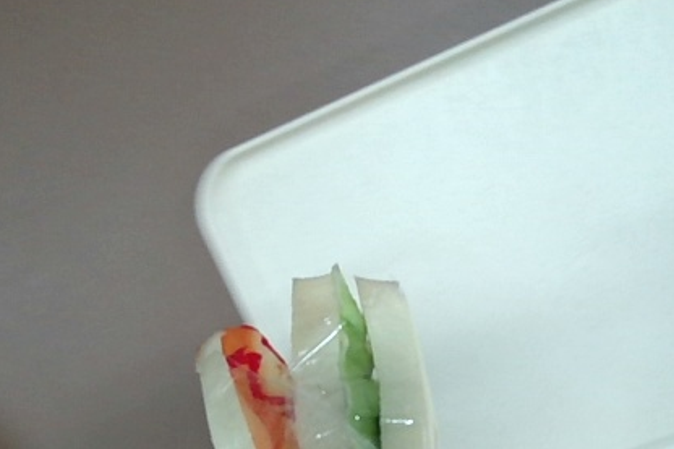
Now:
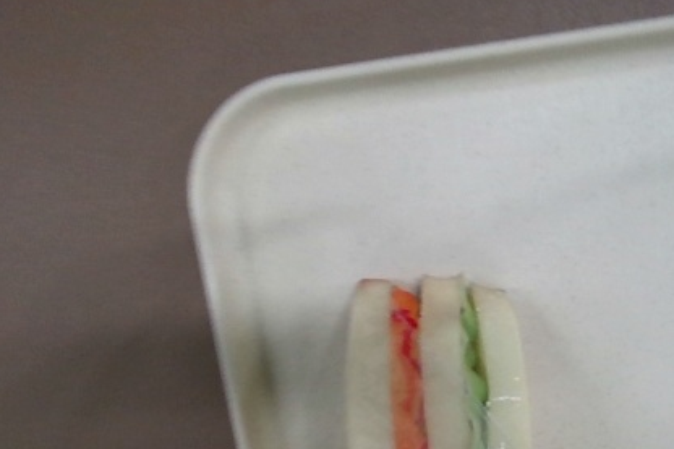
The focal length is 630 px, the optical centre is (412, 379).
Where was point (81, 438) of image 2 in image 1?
[173, 379]
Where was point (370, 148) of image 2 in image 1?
[284, 171]
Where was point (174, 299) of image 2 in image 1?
[203, 284]
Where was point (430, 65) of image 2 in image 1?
[302, 118]
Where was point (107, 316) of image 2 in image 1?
[169, 304]
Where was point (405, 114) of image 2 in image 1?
[298, 147]
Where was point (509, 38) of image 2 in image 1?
[340, 91]
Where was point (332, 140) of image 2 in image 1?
[263, 172]
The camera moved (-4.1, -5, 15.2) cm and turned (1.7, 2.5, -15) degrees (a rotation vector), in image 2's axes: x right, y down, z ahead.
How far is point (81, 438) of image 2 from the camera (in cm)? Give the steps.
Same point in image 1: (173, 379)
Lens distortion: small
Corrected for the turn = (173, 379) rotated by (-1.7, -2.5, 15) degrees = (147, 331)
Shift in y = 331 − 438 = -107 px
Pixels from centre = 331 − 379 = -48 px
Depth = (focal length × move down − pixels from centre × move ahead) / shift = (630 × (-5) − (-48) × 15.2) / (-107) = (-3150 − (-729.6)) / (-107) = -2420.4 / (-107) = 22.6 cm
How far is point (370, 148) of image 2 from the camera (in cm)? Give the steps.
Same point in image 1: (284, 171)
Lens distortion: small
Corrected for the turn = (284, 171) rotated by (-1.7, -2.5, 15) degrees = (313, 160)
Shift in x = 313 − 370 = -57 px
Pixels from centre = 313 − 412 = -99 px
Depth = (focal length × move right − pixels from centre × move ahead) / shift = (630 × (-4.1) − (-99) × 15.2) / (-57) = (-2583 − (-1504.8)) / (-57) = -1078.2 / (-57) = 18.9 cm
